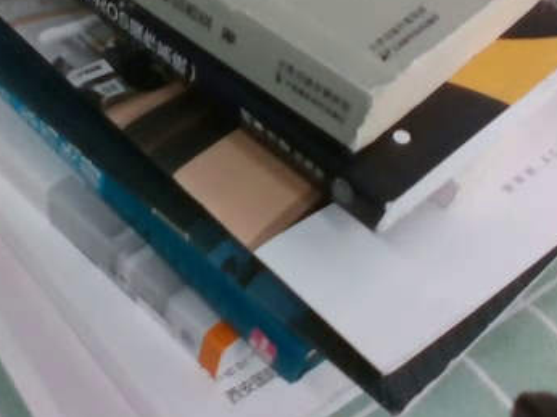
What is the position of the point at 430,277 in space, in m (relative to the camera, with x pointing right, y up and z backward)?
(0.043, -0.020, -0.281)

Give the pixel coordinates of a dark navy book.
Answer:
(485, 118)

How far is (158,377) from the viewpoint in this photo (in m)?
0.321

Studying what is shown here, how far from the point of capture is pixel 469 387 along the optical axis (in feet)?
1.302

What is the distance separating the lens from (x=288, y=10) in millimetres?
253

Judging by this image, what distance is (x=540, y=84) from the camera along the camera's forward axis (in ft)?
0.946

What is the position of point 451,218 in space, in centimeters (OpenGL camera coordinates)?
(5.1, -0.3, -29.7)

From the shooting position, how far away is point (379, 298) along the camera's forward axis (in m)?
0.274

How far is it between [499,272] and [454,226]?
0.019 m

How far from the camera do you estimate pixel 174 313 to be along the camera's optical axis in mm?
319

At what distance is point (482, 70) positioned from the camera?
28.7 centimetres

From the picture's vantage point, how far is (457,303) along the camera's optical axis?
27.8 centimetres
